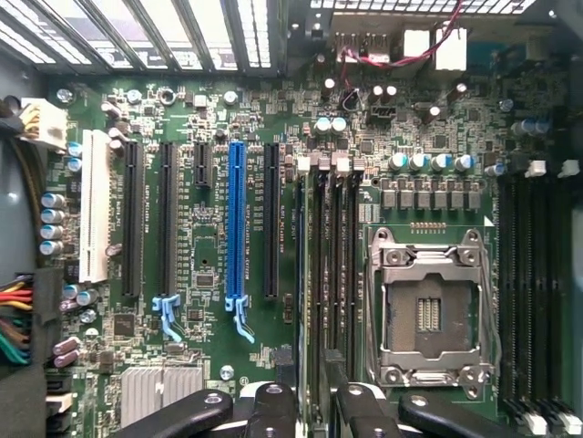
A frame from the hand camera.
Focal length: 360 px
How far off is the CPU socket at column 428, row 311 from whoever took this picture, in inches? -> 9 inches
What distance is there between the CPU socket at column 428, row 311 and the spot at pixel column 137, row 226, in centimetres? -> 18 centimetres
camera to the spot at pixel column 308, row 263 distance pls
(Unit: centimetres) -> 22 centimetres
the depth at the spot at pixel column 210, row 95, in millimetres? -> 220 millimetres
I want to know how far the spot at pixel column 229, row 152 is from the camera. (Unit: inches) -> 8 inches
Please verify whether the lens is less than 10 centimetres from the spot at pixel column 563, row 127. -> No
